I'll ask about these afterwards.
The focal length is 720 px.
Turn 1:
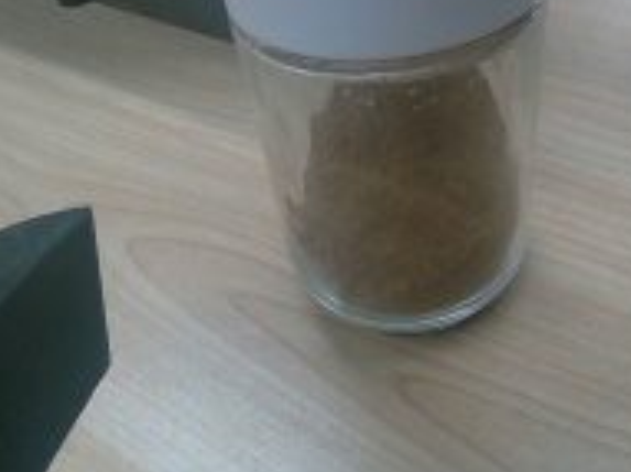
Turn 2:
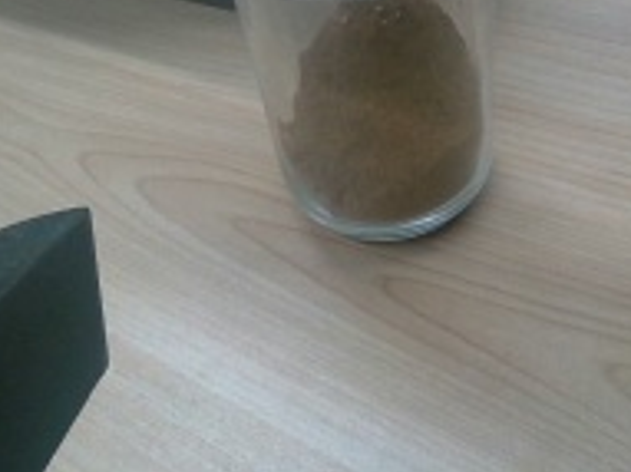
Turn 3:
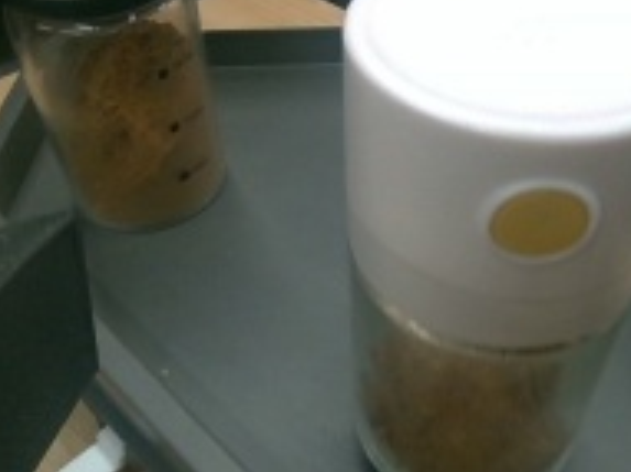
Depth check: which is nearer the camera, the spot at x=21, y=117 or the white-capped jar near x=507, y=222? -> Between the white-capped jar near x=507, y=222 and the spot at x=21, y=117, the nearer to the camera turns out to be the white-capped jar near x=507, y=222.
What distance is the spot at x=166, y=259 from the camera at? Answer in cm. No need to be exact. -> The depth of the spot at x=166, y=259 is 26 cm.
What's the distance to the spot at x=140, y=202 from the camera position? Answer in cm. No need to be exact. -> Relative to the camera, the spot at x=140, y=202 sits at a depth of 26 cm.
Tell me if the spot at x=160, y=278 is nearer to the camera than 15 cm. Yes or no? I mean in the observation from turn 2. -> no
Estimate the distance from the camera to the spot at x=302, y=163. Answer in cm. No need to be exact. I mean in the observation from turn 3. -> The distance between the camera and the spot at x=302, y=163 comes out to 29 cm.
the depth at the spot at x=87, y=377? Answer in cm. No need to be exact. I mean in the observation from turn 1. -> The photo places the spot at x=87, y=377 at a depth of 9 cm.
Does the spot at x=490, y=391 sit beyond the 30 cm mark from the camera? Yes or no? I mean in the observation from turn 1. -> no
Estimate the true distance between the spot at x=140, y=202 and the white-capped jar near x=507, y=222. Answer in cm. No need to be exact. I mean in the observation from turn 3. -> In the real scene, the spot at x=140, y=202 and the white-capped jar near x=507, y=222 are separated by 18 cm, point to point.
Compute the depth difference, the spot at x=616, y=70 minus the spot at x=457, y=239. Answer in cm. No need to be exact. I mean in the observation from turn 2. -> Subtracting the depth of the spot at x=457, y=239 from that of the spot at x=616, y=70 gives 4 cm.
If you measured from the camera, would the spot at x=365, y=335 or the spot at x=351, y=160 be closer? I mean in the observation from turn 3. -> Comparing the spot at x=365, y=335 and the spot at x=351, y=160, the smaller distance from the camera belongs to the spot at x=351, y=160.
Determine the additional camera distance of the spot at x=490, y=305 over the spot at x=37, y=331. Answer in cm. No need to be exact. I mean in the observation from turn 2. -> The depth of the spot at x=490, y=305 minus the depth of the spot at x=37, y=331 comes out to 9 cm.
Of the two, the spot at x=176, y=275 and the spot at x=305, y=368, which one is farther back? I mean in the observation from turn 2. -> Given the spot at x=176, y=275 and the spot at x=305, y=368, the farther one from the lens is the spot at x=176, y=275.
